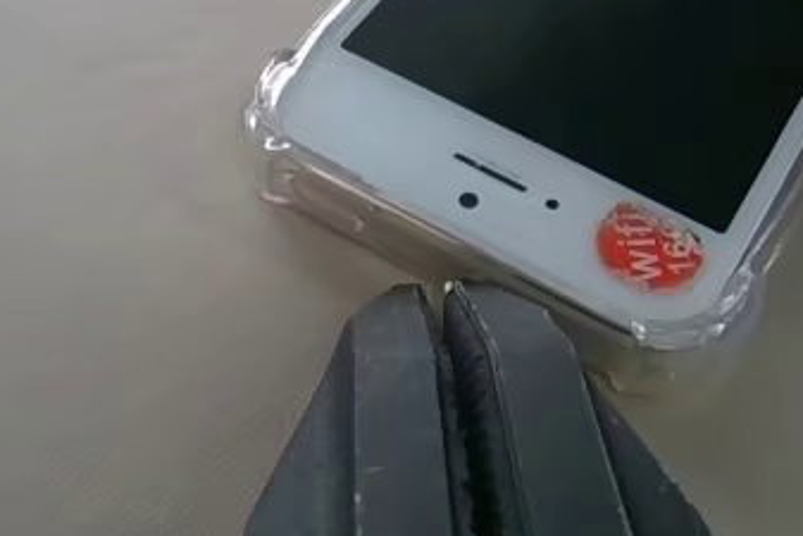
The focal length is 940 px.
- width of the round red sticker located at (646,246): 1.2cm.
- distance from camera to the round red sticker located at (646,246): 10.6cm.
